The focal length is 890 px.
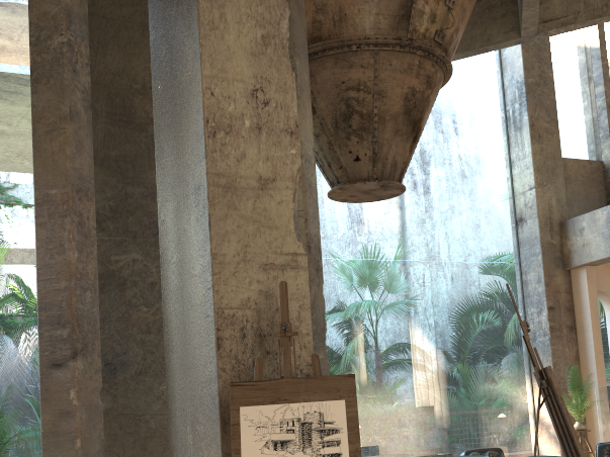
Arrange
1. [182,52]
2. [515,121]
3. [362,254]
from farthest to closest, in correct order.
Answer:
[362,254] → [515,121] → [182,52]

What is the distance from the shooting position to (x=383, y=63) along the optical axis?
882 cm

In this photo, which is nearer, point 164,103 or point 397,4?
point 164,103

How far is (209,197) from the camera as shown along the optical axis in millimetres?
5334

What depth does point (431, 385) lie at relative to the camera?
5335 cm

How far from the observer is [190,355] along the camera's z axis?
557cm

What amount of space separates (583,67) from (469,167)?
31.9 feet

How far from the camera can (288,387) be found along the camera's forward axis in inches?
190

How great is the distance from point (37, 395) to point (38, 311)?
34.3 m

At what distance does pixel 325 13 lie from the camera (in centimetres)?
873

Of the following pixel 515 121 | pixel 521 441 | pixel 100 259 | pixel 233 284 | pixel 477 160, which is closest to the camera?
pixel 233 284

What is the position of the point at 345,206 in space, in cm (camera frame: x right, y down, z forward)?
(245, -127, 5405)

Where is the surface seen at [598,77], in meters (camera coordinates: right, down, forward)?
(4.61, -2.36, 14.19)

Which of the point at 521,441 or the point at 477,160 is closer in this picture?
the point at 521,441

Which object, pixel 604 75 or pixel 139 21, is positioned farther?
pixel 604 75

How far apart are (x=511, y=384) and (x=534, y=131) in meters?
39.6

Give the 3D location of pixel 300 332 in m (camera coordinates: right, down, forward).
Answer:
(-0.02, 0.63, 5.38)

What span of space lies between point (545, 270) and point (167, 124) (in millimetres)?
8194

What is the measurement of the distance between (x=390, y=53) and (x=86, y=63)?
10.4ft

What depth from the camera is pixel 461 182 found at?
184 feet

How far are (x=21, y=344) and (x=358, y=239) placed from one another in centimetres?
2146

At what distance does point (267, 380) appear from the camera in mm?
4850

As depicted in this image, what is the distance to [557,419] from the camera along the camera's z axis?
5.57 meters
